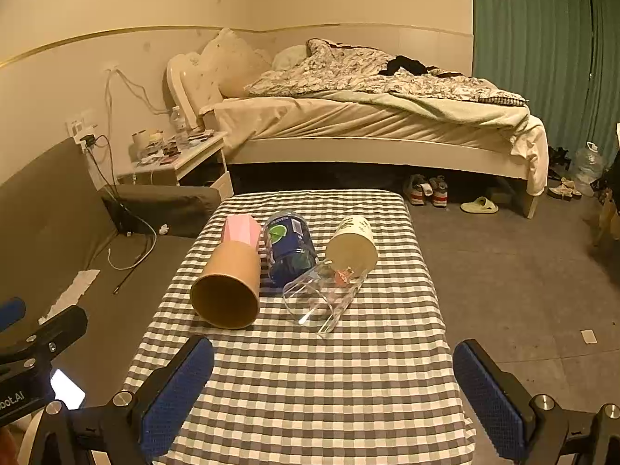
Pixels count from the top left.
Q1. If you removed whichever of the pink cup at pixel (240, 228) or the white cup at pixel (352, 246) is further right in the image, which would remain?
A1. the pink cup

Q2. From the camera's view, would pushing the pink cup at pixel (240, 228) on its right side make it slide toward the white cup at pixel (352, 246)?
A2. no

